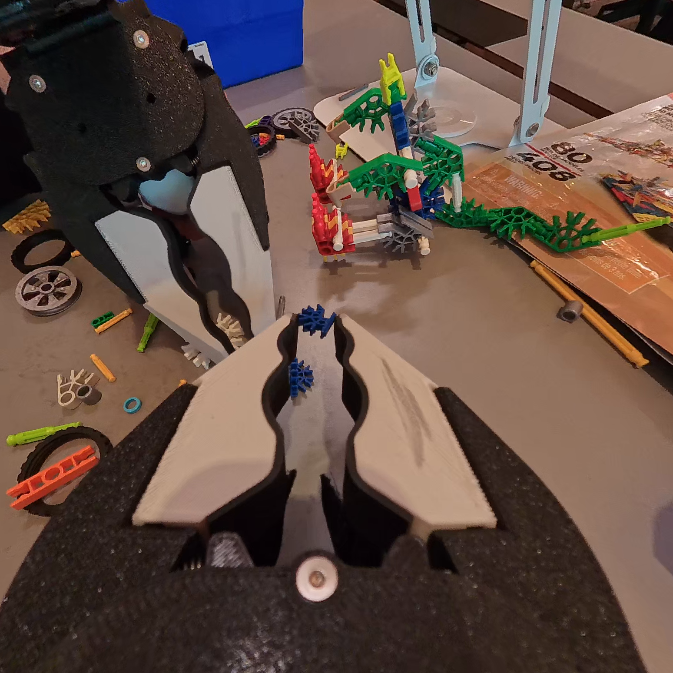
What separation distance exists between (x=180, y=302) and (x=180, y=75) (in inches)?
3.72

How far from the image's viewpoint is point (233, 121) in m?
0.158

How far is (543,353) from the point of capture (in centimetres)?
20.6

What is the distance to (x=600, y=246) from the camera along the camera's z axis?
0.736 feet

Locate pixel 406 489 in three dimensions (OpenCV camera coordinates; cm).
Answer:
(1.4, 3.0, 6.8)

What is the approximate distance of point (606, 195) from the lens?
263 mm

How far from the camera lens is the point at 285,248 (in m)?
0.264

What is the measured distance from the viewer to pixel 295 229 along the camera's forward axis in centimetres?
27.6

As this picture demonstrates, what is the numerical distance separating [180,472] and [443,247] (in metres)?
0.236

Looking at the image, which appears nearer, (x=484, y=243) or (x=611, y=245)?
(x=611, y=245)

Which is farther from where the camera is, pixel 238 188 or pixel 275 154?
pixel 275 154

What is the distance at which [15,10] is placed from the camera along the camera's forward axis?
8.5 cm

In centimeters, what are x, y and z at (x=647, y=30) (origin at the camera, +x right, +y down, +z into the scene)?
(156.5, -153.8, 195.0)

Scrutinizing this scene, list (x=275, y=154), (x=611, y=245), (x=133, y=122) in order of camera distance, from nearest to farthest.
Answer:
(x=133, y=122), (x=611, y=245), (x=275, y=154)

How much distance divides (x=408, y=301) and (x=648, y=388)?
13.4 cm

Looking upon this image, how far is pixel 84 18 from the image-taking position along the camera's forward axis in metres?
0.133

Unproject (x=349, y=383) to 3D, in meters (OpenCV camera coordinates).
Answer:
(0.003, 0.015, 0.105)

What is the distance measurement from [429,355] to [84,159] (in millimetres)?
192

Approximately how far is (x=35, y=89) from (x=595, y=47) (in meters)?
0.550

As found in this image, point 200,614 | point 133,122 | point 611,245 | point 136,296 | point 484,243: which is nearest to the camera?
point 200,614

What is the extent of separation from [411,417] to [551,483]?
0.411 ft

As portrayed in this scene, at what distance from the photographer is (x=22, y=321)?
9.11 inches
